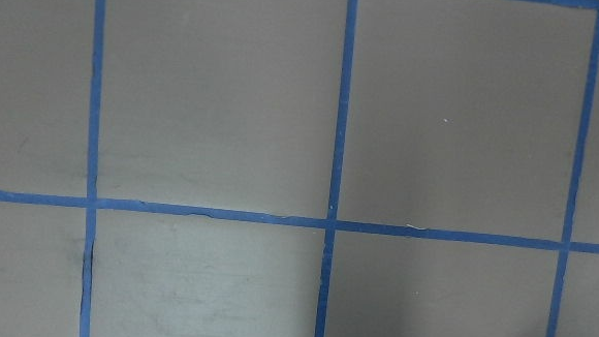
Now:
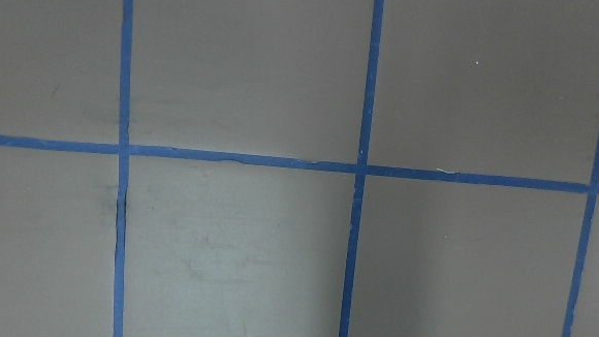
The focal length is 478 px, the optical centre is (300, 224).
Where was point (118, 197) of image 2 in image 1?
[84, 251]
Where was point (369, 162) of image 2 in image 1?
[338, 218]
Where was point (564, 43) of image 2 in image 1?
[533, 102]
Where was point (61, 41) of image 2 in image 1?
[30, 96]
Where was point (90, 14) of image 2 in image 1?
[60, 70]
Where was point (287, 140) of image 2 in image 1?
[256, 195]
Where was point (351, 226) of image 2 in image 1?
[321, 282]
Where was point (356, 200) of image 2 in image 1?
[326, 255]
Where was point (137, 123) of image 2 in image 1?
[105, 177]
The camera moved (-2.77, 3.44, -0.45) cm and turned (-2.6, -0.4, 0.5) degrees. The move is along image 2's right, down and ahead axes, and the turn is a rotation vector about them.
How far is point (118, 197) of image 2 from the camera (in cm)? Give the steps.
In image 1: (84, 251)
Lens distortion: small
Without the rotation = (84, 251) rotated by (2.6, 0.4, -0.5) degrees = (88, 231)
Disparity in y = 231 − 197 = 34 px
Pixels from centre = 231 − 224 = 7 px
Depth = (focal length × move down − pixels from centre × move ahead) / disparity = (478 × 3.44 − 7 × (-0.45)) / 34 = (1644.32 − (-3.15)) / 34 = 1647.47 / 34 = 48.5 cm
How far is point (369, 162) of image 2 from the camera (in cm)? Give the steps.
In image 1: (338, 218)
Lens distortion: small
Without the rotation = (338, 218) rotated by (2.6, 0.4, -0.5) degrees = (341, 196)
Disparity in y = 196 − 162 = 34 px
Pixels from centre = 196 − 224 = -28 px
Depth = (focal length × move down − pixels from centre × move ahead) / disparity = (478 × 3.44 − (-28) × (-0.45)) / 34 = (1644.32 − 12.6) / 34 = 1631.72 / 34 = 48.0 cm
